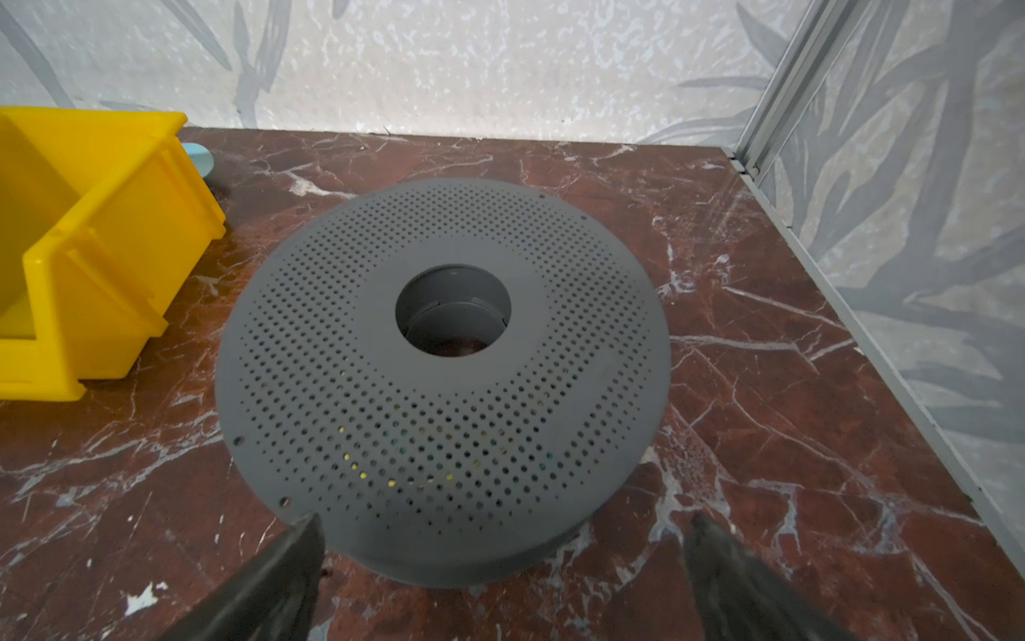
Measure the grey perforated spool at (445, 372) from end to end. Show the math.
Real span ~ 18.9 cm
Edge pixels: (260, 266), (627, 478)
Apparent span = sqrt((627 - 260)**2 + (478 - 266)**2) = 424 px
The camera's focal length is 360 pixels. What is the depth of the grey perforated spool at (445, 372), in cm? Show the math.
Distance from the camera = focal length * real span / apparent span = 360 * 18.9 / 424 = 16.0 cm
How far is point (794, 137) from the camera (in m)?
0.401
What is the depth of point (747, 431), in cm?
21.1
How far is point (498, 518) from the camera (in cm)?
11.8
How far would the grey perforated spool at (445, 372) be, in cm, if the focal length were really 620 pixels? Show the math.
Distance from the camera = focal length * real span / apparent span = 620 * 18.9 / 424 = 27.6 cm
